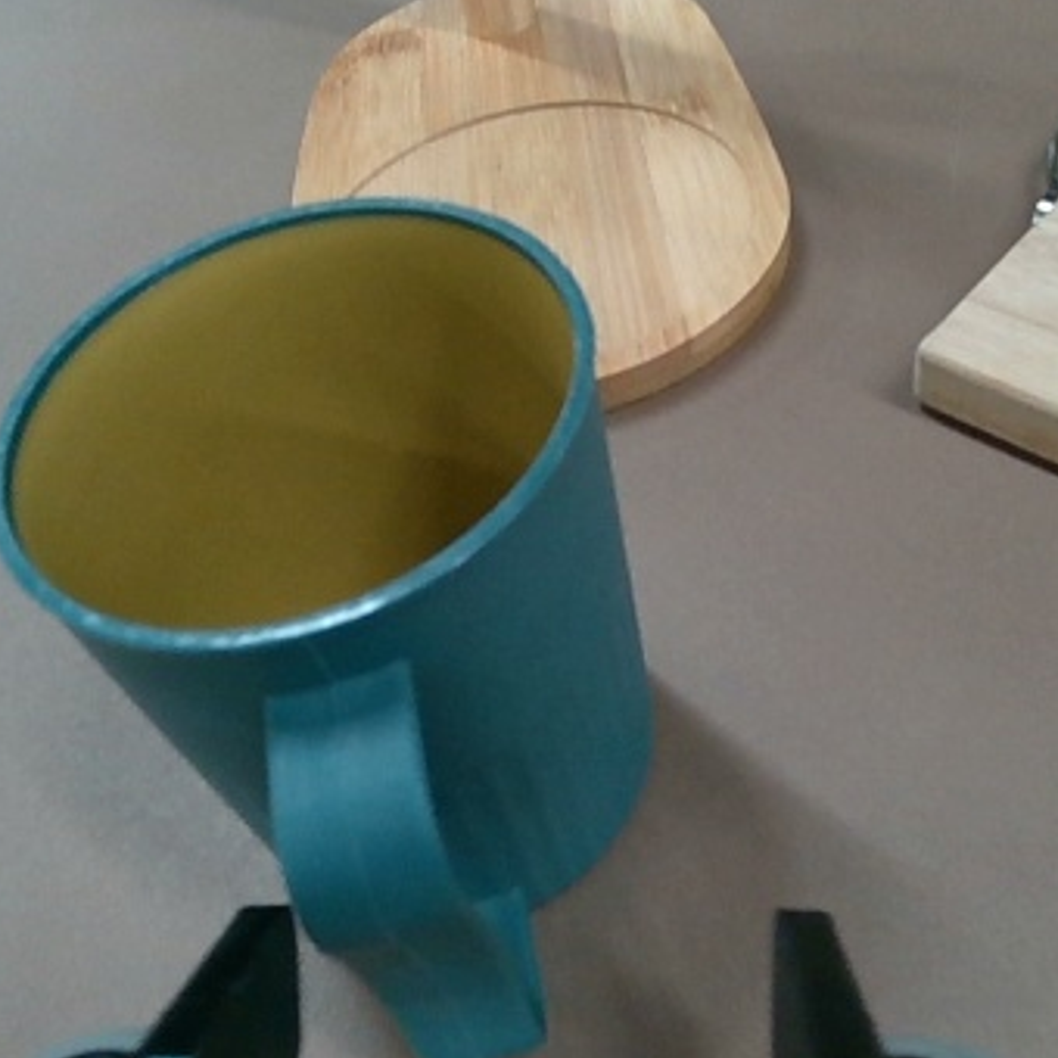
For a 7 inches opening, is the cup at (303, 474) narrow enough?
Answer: Yes
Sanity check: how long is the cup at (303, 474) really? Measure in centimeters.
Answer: Approximately 12.0 centimeters
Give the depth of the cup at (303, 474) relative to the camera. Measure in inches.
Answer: Approximately 8.6 inches
